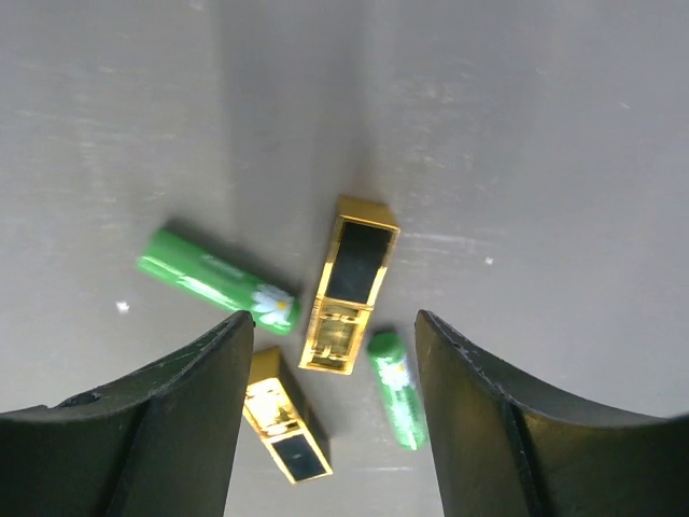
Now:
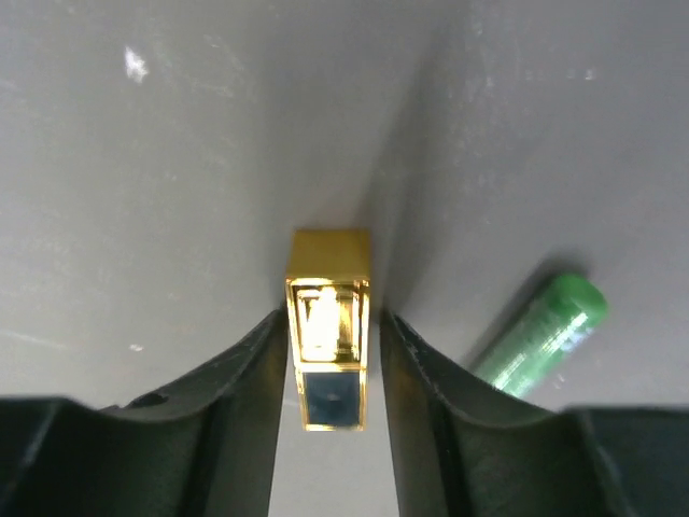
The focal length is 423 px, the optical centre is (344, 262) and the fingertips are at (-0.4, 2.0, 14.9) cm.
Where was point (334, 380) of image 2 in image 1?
[291, 444]
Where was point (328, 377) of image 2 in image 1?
[287, 442]
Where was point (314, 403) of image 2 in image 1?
[289, 464]
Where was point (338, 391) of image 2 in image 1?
[297, 450]
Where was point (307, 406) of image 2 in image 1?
[286, 468]
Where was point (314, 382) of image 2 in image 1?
[281, 449]
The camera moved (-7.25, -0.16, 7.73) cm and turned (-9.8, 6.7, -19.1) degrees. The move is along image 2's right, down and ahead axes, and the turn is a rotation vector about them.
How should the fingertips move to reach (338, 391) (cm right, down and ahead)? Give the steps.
Same point in image 1: (297, 450)
Lens distortion: small
Corrected for the turn = (297, 450) rotated by (9.8, -6.7, 19.1) degrees = (205, 341)
Shift in x = 205 - 338 = -133 px
Pixels from centre = 205 - 344 = -139 px
Depth = (focal length * move right - pixels from centre * move ahead) / shift = (423 * (-7.25) - (-139) * 7.73) / (-133) = (-3066.75 - (-1074.47)) / (-133) = -1992.28 / (-133) = 15.0 cm
Right of the camera = (x - centre x) * depth / focal length = (338 - 344) * 15.0 / 423 = -0.2 cm
Down from the camera = (y - centre y) * depth / focal length = (391 - 262) * 15.0 / 423 = 4.6 cm
Offset = (right, down, depth) - fingertips = (-0.2, 4.6, 15.0) - (-0.4, 2.0, 14.9) = (0.2, 2.6, 0.1) cm
Between the fingers? maybe
